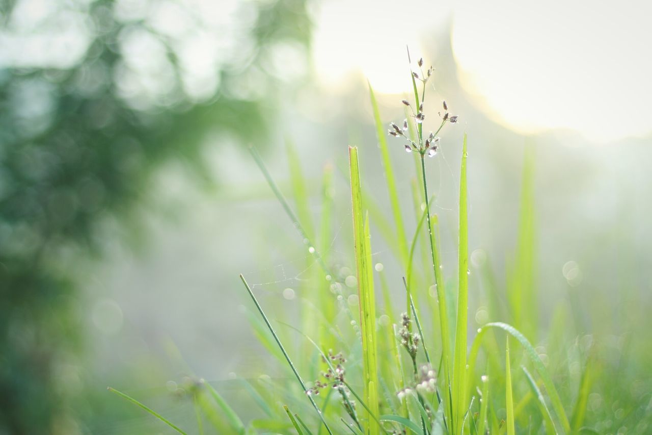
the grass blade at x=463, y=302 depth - 285 mm
